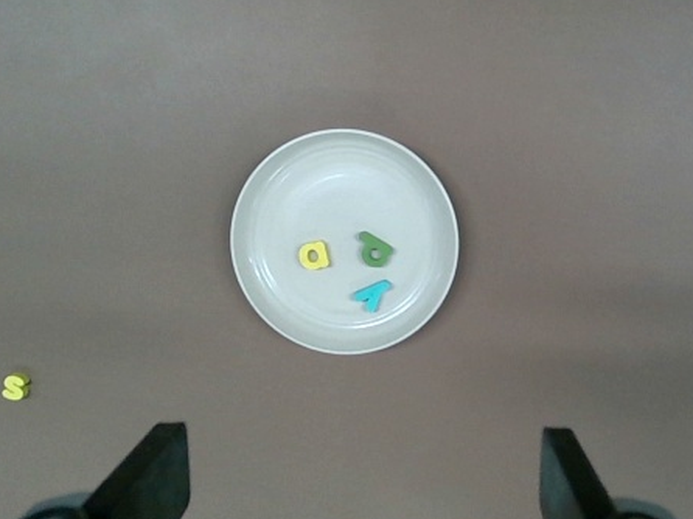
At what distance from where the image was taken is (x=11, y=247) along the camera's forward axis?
0.594 m

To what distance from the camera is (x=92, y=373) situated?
2.002ft

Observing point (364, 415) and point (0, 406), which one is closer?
point (364, 415)

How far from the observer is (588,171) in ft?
1.659

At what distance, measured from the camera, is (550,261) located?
0.525 m

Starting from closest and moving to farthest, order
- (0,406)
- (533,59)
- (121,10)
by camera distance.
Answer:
(533,59)
(121,10)
(0,406)

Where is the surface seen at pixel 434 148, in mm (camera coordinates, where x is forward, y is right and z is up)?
(520, 78, 98)

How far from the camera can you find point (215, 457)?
2.001ft

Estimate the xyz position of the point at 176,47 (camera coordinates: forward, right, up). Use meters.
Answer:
(0.535, -0.149, 0.187)

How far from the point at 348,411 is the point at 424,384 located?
0.252 feet

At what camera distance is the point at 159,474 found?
141 mm

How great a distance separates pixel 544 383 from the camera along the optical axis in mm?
548

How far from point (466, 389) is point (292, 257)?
202 mm

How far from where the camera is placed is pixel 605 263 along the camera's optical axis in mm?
519

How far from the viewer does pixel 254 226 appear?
1.790ft

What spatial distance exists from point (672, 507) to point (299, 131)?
496mm

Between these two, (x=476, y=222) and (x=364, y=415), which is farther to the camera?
(x=364, y=415)

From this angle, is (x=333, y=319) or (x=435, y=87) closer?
(x=435, y=87)

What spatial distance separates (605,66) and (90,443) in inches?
23.57

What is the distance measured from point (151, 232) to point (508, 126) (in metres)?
0.338

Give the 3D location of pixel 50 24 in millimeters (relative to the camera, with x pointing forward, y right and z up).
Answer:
(546, -261, 209)

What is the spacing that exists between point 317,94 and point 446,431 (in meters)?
0.333

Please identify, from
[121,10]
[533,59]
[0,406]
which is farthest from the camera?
[0,406]
